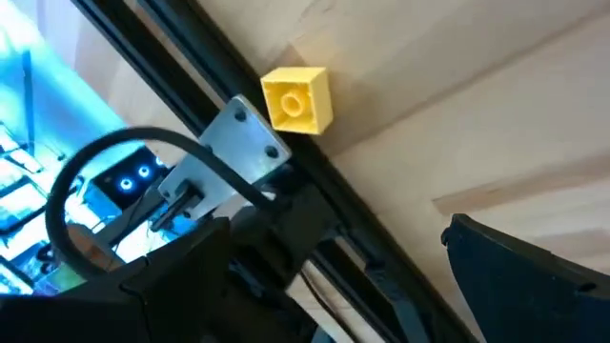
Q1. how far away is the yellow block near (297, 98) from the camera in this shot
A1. It's about 6.5 inches away.

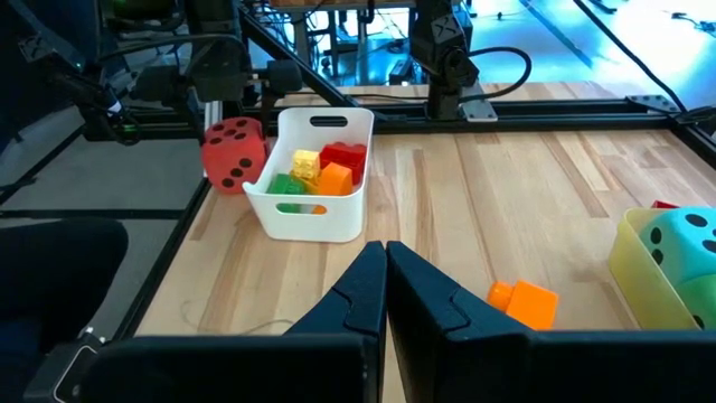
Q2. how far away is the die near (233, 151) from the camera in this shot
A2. It's about 18.3 inches away.

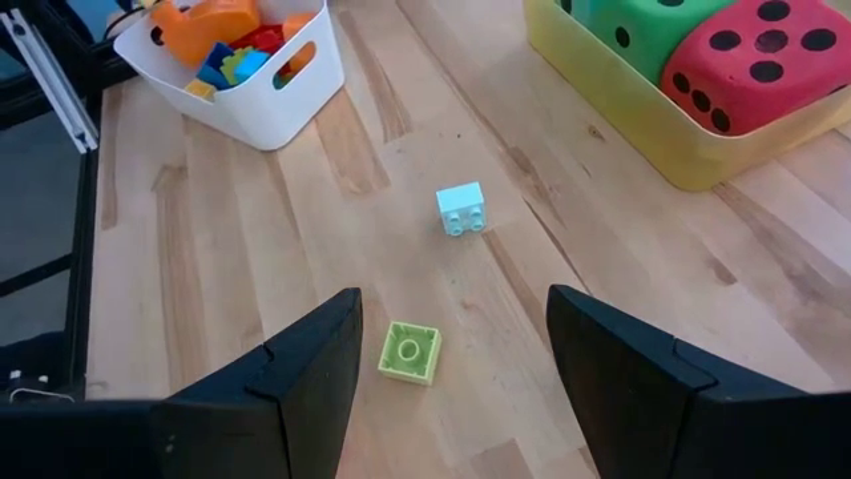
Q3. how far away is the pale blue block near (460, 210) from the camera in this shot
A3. It's about 12.2 inches away.

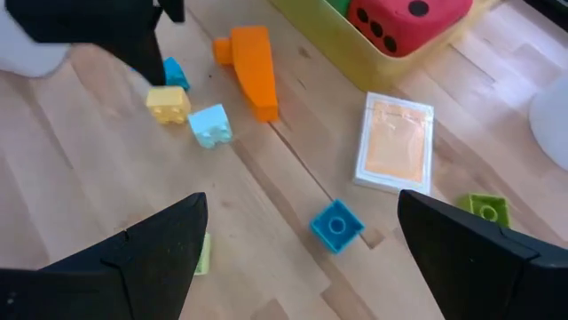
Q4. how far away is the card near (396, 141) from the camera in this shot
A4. It's about 10.4 inches away.

